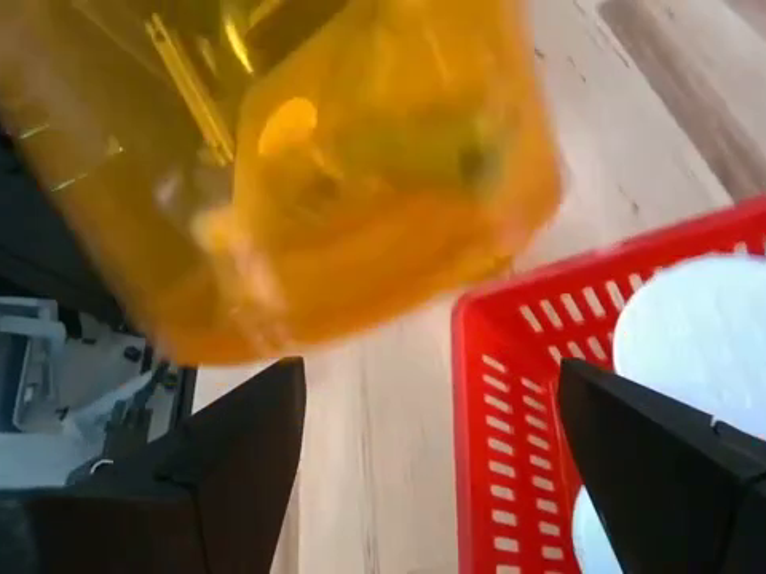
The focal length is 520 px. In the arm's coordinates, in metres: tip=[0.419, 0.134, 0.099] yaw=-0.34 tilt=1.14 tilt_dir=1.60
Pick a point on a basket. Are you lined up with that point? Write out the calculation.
Basket: pixel (535, 319)
Spot straight below the gripper: (610, 488)
Offset right in the picture ≈ -0.001 m
Offset up in the picture ≈ 0.047 m
Picture right, in the arm's axes = (cos(yaw), sin(yaw)) = (cos(-0.34), sin(-0.34)) = (0.943, -0.333)
Picture up, in the arm's axes = (-sin(yaw), cos(yaw)) = (0.333, 0.943)
Move = offset right × picture right + offset up × picture up = -0.001 × (0.943, -0.333) + 0.047 × (0.333, 0.943) = (0.015, 0.045) m
New position = tip + move = (0.419, 0.134) + (0.015, 0.045) = (0.434, 0.179) m
Length of the move = √(0.015² + 0.045²) = 0.047 m
Lined up (within 0.02 m)? 0.047 ≥ 0.02, so no
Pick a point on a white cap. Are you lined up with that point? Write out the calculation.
White cap: pixel (730, 340)
Spot straight below the gripper: (610, 488)
Offset right in the picture ≈ 0.050 m
Offset up in the picture ≈ 0.007 m
Picture right, in the arm's axes = (cos(yaw), sin(yaw)) = (cos(-0.34), sin(-0.34)) = (0.943, -0.333)
Picture up, in the arm's axes = (-sin(yaw), cos(yaw)) = (0.333, 0.943)
Move = offset right × picture right + offset up × picture up = 0.050 × (0.943, -0.333) + 0.007 × (0.333, 0.943) = (0.049, -0.010) m
New position = tip + move = (0.419, 0.134) + (0.049, -0.010) = (0.468, 0.124) m
Length of the move = √(0.049² + (-0.010)²) = 0.050 m
Lined up (within 0.02 m)? 0.050 ≥ 0.02, so no
